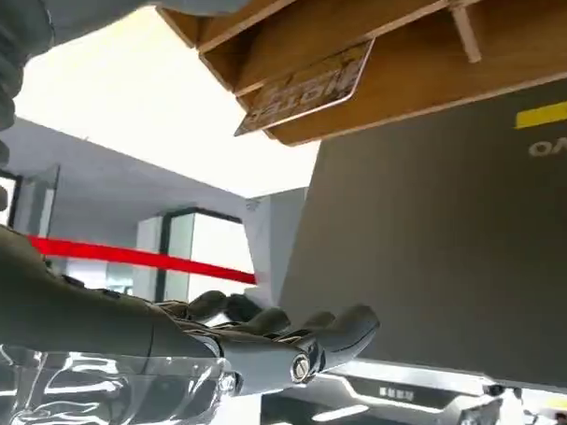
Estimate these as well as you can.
the point at (x=544, y=238) camera depth:
0.177 m
the point at (x=508, y=365) depth (from camera):
0.162 m
the point at (x=526, y=361) camera depth:
0.160 m
sensor-to-point at (x=72, y=196) distance:
2.741 m
the point at (x=481, y=152) behind the point at (x=236, y=21) (depth):
0.059 m
the point at (x=319, y=265) depth:
0.240 m
